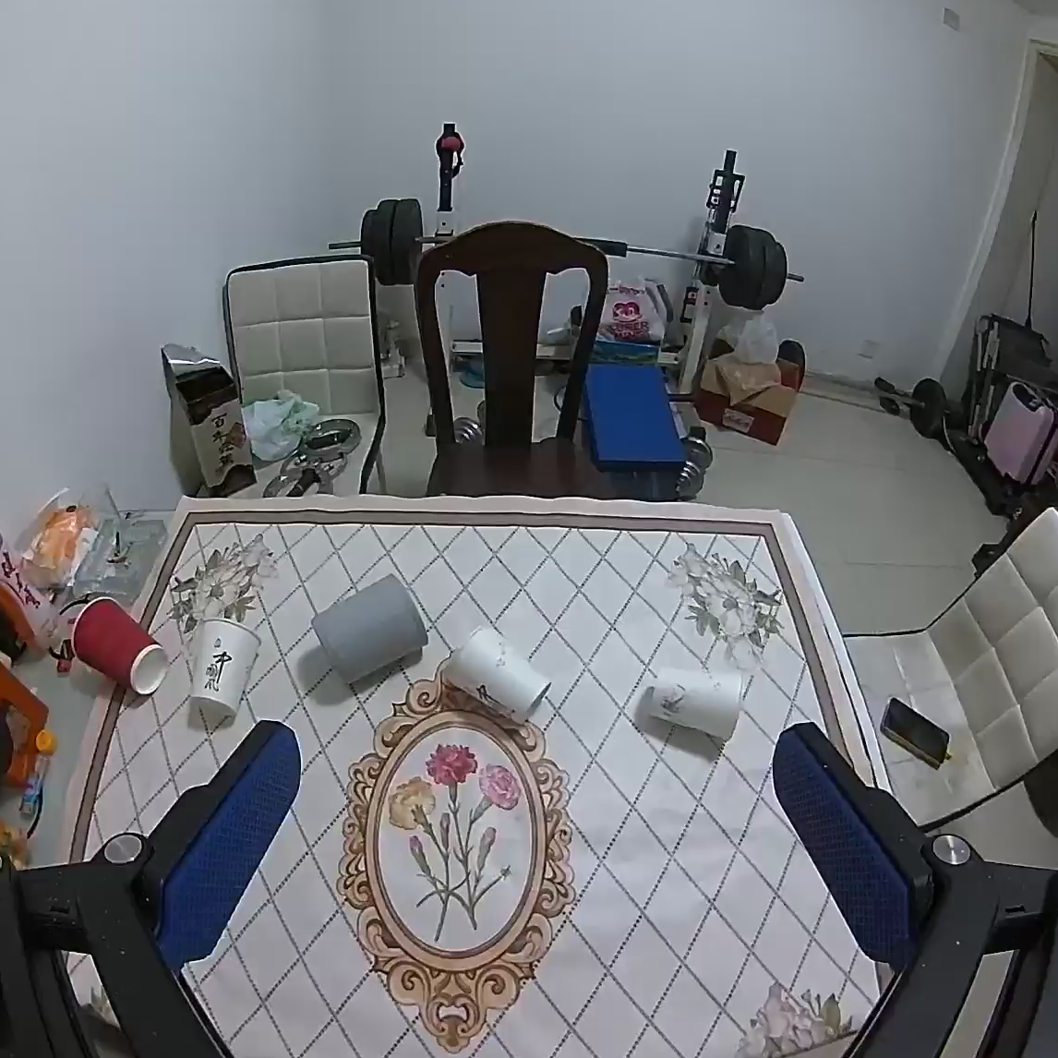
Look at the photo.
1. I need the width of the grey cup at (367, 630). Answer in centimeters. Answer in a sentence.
I'd say 10.7 cm.
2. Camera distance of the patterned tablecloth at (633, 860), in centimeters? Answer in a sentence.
It's about 47.2 cm away.
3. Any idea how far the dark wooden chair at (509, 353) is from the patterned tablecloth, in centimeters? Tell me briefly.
approx 108.3 cm
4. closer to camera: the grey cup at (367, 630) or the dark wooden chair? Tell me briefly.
The grey cup, I think.
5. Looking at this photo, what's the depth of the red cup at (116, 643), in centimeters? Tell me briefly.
Roughly 50.4 cm.
